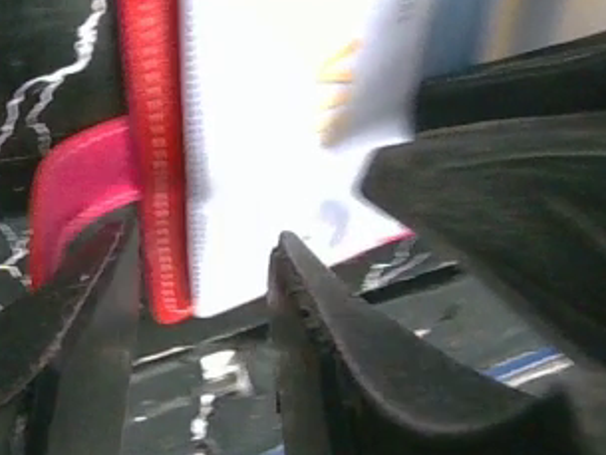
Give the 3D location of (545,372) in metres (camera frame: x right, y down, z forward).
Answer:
(0.095, 0.056, 0.328)

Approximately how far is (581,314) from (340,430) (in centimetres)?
8.5

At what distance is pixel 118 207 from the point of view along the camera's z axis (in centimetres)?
16.0

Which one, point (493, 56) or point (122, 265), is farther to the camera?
point (493, 56)

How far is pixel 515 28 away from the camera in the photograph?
176 mm

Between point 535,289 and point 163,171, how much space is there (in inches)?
2.95

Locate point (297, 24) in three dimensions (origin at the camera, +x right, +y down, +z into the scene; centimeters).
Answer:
(-0.1, -3.9, 14.7)

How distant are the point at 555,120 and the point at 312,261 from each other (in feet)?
0.165

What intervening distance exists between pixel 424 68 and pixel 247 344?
0.097 meters

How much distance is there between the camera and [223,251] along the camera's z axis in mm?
179

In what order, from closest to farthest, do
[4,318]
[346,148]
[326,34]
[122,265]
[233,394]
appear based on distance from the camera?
[4,318], [122,265], [326,34], [346,148], [233,394]

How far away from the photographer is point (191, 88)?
145 mm

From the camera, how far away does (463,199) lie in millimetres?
150

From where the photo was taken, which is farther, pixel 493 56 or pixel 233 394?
pixel 233 394

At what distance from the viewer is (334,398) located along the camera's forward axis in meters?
0.082

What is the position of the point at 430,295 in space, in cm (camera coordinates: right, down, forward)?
(4.0, 2.1, 25.8)

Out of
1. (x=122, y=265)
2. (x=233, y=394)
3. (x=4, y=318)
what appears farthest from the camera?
(x=233, y=394)

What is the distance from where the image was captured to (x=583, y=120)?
135 mm

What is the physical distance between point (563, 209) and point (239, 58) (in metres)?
0.064

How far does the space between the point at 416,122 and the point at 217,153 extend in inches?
1.97

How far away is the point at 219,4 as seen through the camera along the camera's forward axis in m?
0.135

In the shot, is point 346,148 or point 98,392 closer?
point 98,392

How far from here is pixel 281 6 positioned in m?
0.143
